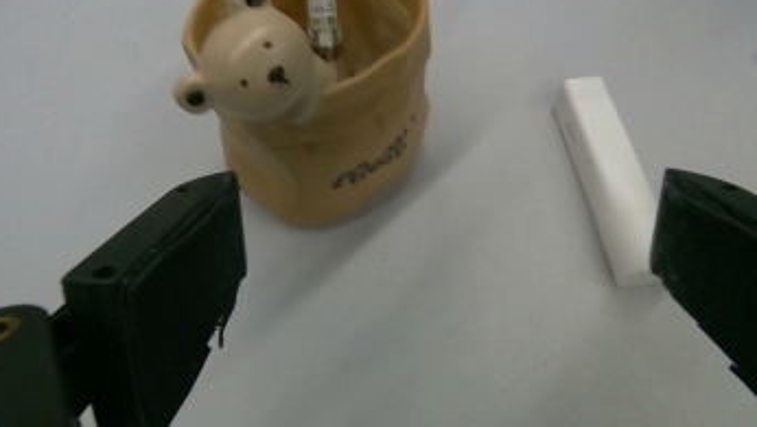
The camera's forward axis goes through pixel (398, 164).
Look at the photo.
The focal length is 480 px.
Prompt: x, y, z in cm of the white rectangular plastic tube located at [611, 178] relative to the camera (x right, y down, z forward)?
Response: (8.3, 0.5, 18.4)

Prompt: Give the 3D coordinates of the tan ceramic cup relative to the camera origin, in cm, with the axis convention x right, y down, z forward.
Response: (-2.7, 0.1, 15.7)

